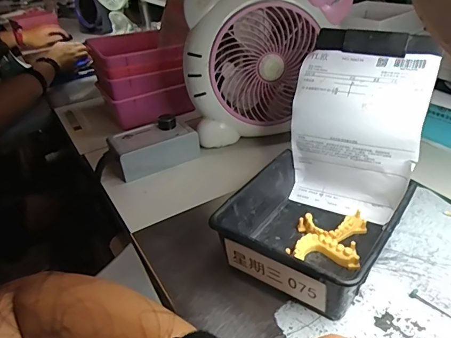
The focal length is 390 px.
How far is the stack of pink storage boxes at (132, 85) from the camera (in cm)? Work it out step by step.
Endpoints: (124, 33), (149, 123)
Physical size ≈ 18.5 cm
Size in the image = sqrt((149 - 124)^2 + (123 - 33)^2) = 93 px
Depth = focal length * physical size / size in the image = 390 * 18.5 / 93 = 77.6 cm
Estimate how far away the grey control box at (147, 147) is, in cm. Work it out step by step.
Endpoints: (115, 160), (197, 133)
Physical size ≈ 14.1 cm
Size in the image = sqrt((197 - 115)^2 + (160 - 133)^2) = 86 px
Depth = focal length * physical size / size in the image = 390 * 14.1 / 86 = 63.9 cm
